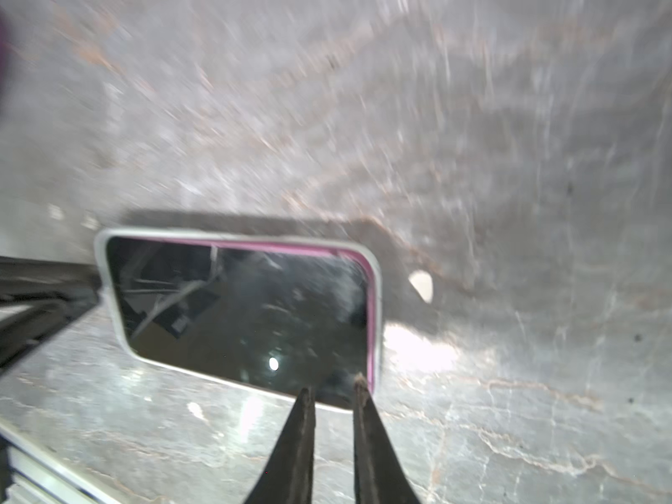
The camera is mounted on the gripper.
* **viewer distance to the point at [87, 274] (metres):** 0.155
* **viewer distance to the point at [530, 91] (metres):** 0.094
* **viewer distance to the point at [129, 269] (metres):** 0.151
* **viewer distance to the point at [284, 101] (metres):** 0.118
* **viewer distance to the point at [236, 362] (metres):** 0.148
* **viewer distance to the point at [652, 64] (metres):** 0.084
